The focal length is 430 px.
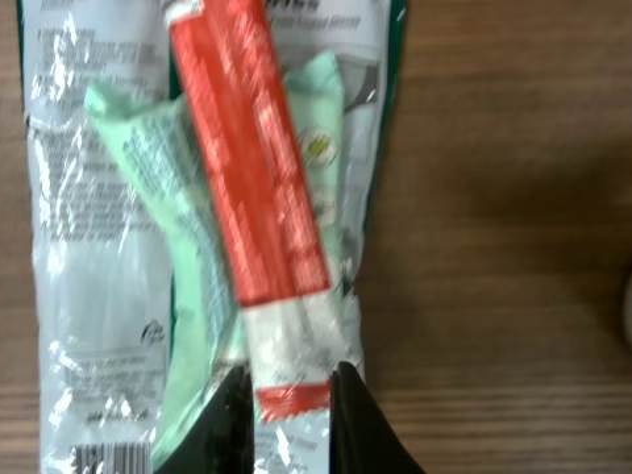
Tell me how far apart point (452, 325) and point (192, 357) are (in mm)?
104

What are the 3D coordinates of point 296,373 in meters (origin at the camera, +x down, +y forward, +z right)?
(0.038, 0.118, -0.005)

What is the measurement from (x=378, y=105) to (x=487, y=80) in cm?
4.5

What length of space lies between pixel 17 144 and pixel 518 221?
0.199 metres

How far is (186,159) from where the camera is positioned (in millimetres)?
127

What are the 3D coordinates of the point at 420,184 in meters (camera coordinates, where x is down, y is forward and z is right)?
(-0.020, 0.169, 0.041)

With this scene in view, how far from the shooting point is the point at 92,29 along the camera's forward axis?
14.2 centimetres

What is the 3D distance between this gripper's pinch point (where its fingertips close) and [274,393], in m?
0.026

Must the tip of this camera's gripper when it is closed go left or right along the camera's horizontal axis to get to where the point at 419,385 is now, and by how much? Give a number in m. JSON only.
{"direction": "right", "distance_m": 0.049}

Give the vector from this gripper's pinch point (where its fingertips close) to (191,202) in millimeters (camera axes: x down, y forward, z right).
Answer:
(-44, 32, -31)

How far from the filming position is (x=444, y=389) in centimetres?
18.1

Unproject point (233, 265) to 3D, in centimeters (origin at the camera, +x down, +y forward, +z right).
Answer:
(0.8, 11.9, -2.3)

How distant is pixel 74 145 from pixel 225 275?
0.071 meters

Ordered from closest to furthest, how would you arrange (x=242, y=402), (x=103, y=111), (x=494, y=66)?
(x=242, y=402) < (x=103, y=111) < (x=494, y=66)

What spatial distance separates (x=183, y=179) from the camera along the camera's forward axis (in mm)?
126

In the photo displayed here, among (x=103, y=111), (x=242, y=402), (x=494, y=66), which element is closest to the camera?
(x=242, y=402)

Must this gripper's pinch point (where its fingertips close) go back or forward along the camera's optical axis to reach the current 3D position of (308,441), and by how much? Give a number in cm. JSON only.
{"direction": "forward", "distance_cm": 4.6}

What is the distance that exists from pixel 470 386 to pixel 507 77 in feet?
0.408

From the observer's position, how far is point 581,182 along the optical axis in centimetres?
17.2

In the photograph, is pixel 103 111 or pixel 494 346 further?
pixel 494 346

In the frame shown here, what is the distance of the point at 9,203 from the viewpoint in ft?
0.535

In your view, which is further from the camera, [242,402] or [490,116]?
[490,116]

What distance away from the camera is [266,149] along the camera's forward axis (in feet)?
0.384

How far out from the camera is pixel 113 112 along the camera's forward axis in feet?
0.422

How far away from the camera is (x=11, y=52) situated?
15.6 cm

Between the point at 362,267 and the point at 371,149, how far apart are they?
0.047 m
